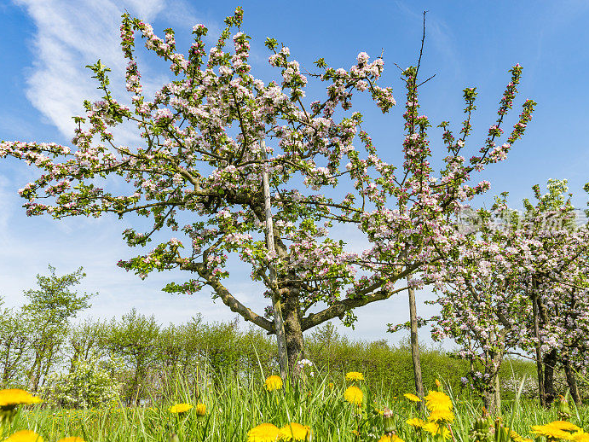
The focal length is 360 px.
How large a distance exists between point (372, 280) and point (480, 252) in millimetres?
2928

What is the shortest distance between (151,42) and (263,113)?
3318mm

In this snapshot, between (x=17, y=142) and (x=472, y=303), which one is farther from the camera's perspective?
(x=472, y=303)

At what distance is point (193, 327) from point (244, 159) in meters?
23.1

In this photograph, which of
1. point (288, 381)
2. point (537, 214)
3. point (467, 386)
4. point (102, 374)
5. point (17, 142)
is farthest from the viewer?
point (102, 374)

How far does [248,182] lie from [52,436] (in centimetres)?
900

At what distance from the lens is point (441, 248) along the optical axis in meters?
8.70

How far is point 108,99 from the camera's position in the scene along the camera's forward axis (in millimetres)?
8762

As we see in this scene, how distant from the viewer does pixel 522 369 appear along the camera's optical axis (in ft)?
112

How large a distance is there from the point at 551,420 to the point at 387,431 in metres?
3.93

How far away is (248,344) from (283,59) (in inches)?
996

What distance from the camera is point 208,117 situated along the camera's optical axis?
918cm

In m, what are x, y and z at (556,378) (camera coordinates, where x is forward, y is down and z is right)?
(19.77, 8.81, 14.67)

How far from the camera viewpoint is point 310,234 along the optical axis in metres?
10.9

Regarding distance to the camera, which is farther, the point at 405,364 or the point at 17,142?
the point at 405,364

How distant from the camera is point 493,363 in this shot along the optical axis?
1015cm

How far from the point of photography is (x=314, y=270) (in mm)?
9816

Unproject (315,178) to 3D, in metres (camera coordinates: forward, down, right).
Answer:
(10.28, -1.21, 0.61)

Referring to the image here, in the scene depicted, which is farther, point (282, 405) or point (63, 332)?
point (63, 332)

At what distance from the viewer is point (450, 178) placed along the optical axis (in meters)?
9.32

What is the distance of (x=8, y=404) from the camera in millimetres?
1921

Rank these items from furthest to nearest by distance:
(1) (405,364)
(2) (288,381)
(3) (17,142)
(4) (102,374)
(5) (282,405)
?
1. (1) (405,364)
2. (4) (102,374)
3. (3) (17,142)
4. (2) (288,381)
5. (5) (282,405)

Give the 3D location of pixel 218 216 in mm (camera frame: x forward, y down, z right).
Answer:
(9910, -129, -2064)
